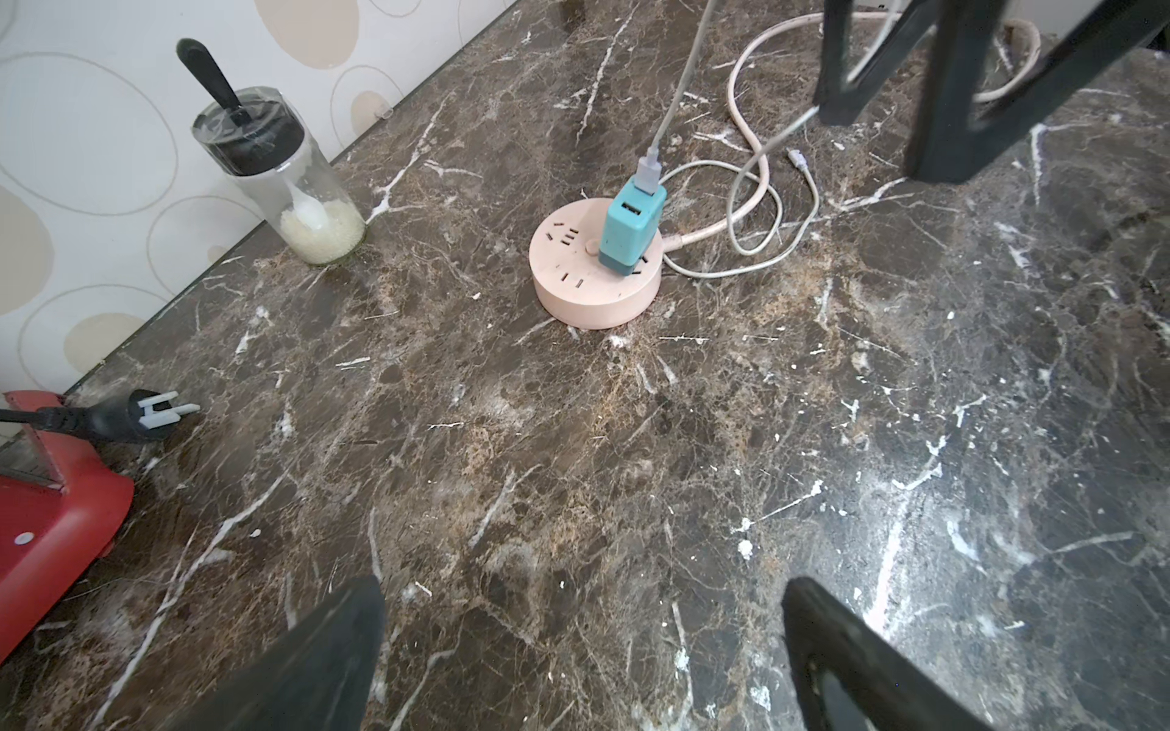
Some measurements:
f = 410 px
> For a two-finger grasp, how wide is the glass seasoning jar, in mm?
~61 mm
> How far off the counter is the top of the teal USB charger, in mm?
~82 mm
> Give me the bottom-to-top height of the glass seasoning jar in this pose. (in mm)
~112 mm
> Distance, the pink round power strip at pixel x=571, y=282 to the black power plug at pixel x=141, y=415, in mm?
~302 mm
